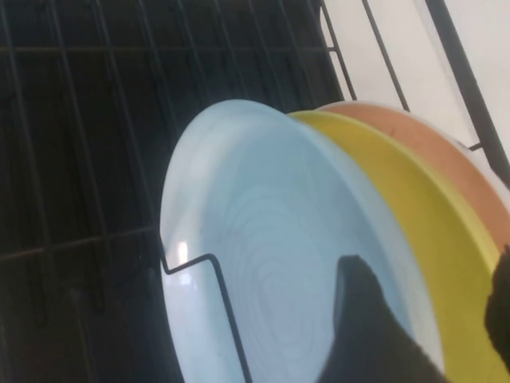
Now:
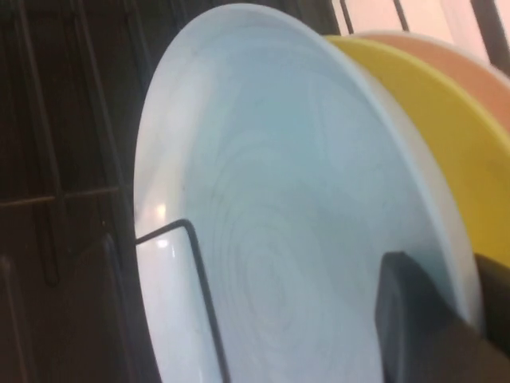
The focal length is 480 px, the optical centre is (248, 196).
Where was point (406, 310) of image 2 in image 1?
on the gripper
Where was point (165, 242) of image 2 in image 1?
[197, 270]
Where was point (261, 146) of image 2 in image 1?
[276, 190]
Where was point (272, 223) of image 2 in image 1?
[287, 252]
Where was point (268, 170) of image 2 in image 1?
[282, 209]
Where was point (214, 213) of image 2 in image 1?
[239, 244]
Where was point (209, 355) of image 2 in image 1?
[237, 367]
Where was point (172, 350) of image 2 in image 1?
[206, 364]
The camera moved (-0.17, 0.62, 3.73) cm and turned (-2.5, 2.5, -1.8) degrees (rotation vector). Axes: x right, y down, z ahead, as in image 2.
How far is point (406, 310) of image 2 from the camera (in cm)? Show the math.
In image 1: it moves with the camera, so can't triangulate
Estimated depth: about 8.6 cm
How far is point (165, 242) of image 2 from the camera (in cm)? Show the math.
In image 1: (197, 270)
Lens distortion: small
Without the rotation = (197, 270) rotated by (2.5, -2.5, 1.8) degrees = (174, 247)
Shift in x = 174 - 165 = 9 px, too small to triangulate
Estimated depth: about 23.3 cm
